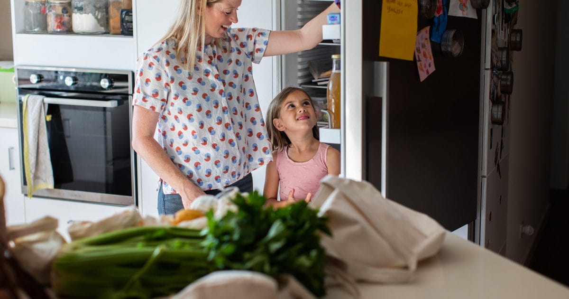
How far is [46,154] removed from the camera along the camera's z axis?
3436mm

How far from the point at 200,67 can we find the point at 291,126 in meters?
0.46

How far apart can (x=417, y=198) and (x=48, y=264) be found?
1.37m

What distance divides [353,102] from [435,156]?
56 centimetres

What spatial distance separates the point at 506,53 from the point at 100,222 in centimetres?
217

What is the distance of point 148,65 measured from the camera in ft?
6.70

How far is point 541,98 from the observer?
446cm

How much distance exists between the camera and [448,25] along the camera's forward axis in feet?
7.06

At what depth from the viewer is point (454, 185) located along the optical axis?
2.35 m

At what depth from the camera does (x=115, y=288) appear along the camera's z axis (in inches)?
34.7

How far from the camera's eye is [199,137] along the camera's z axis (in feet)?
6.99

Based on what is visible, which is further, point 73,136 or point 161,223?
point 73,136

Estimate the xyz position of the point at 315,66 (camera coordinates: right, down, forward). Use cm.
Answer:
(14, -38, 288)

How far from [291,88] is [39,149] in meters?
1.68

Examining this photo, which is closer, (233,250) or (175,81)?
(233,250)

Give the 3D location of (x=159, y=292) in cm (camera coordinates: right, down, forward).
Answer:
(-18, 20, 90)

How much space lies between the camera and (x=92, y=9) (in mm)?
3354

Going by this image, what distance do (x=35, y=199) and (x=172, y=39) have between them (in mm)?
1830

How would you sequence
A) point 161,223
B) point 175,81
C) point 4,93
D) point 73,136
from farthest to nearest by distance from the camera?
point 4,93
point 73,136
point 175,81
point 161,223

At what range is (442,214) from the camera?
228 cm

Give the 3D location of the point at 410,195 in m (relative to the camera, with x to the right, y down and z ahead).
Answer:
(0.40, 0.15, 2.01)

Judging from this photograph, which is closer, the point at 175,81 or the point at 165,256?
the point at 165,256

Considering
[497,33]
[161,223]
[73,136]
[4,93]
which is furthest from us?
[4,93]
